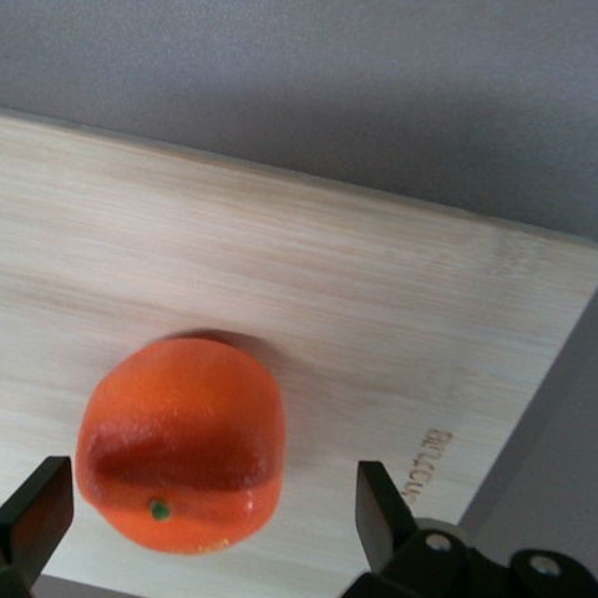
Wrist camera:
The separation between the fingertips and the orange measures 29 mm.
